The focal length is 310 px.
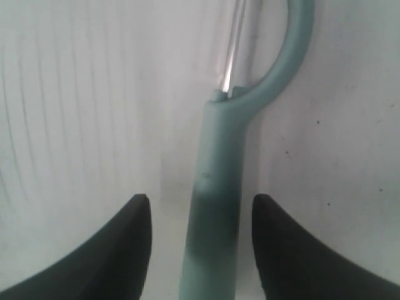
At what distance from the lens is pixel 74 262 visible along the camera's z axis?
74 mm

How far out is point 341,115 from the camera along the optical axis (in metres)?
0.12

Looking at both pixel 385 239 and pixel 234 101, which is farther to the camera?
pixel 385 239

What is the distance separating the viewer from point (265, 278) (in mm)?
102

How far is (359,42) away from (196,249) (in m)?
0.10

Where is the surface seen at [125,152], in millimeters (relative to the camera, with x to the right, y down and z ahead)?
(-30, 6, 127)

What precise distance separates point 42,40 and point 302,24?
9.6cm

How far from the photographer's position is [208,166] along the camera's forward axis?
11.7 cm

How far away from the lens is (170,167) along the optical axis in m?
0.13

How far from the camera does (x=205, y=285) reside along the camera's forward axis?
0.406 feet

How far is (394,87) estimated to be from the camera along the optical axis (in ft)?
0.40

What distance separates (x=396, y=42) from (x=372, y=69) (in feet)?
0.04

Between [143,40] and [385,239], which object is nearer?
[143,40]

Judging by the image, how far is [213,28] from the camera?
115mm

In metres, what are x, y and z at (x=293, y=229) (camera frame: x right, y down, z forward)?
(0.027, 0.027, 0.090)

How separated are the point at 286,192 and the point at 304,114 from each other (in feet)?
0.11

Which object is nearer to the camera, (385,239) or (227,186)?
(227,186)
